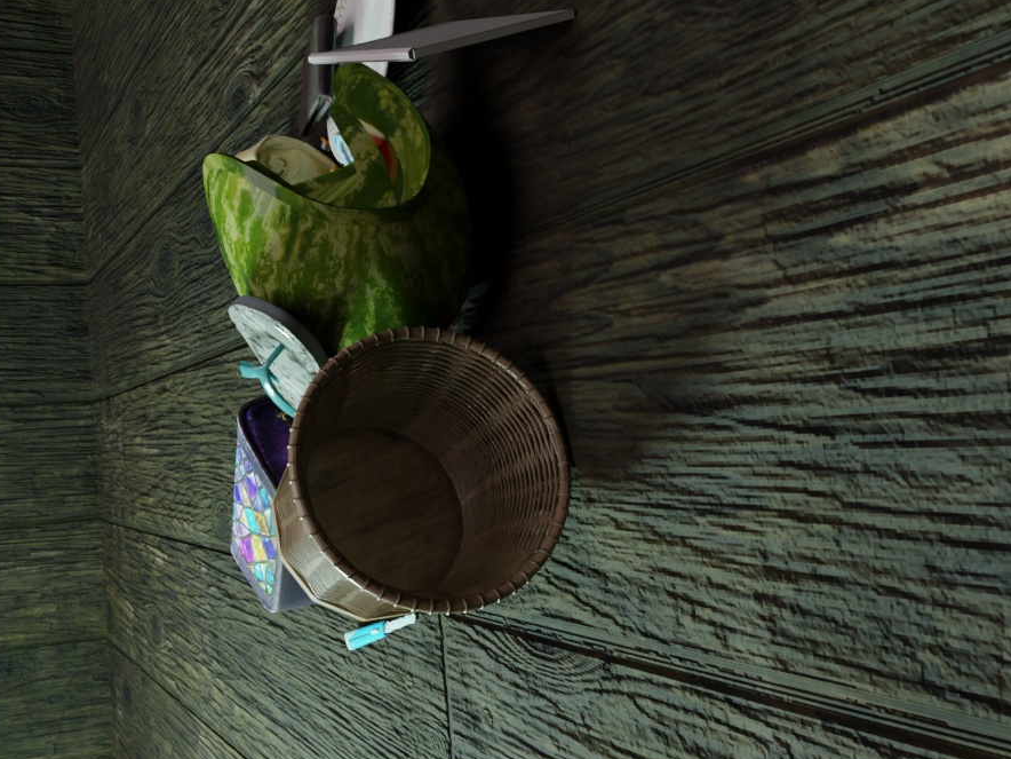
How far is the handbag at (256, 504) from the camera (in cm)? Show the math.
Edge pixels: (250, 400), (278, 612)
Physical size across the view ≈ 25.3 cm
Size in the image = √((278 - 250)² + (612 - 400)²) = 214 px
Focal length ≈ 1050 px
Depth = focal length · physical size / size in the image = 1050 · 25.3 / 214 = 124.1 cm
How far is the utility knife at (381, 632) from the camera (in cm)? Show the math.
Edge pixels: (345, 643), (416, 618)
Physical size across the view ≈ 8.5 cm
Size in the image = √((416 - 345)² + (643 - 618)²) = 75 px
Depth = focal length · physical size / size in the image = 1050 · 8.5 / 75 = 119.0 cm
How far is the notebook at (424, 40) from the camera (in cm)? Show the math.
Edge pixels: (325, 64), (570, 10)
Physical size across the view ≈ 20.8 cm
Size in the image = √((570 - 325)² + (64 - 10)²) = 251 px
Depth = focal length · physical size / size in the image = 1050 · 20.8 / 251 = 87.0 cm
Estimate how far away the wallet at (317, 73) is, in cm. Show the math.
Edge pixels: (321, 15), (309, 137)
Physical size across the view ≈ 14.1 cm
Size in the image = √((321 - 309)² + (137 - 15)²) = 123 px
Depth = focal length · physical size / size in the image = 1050 · 14.1 / 123 = 120.4 cm
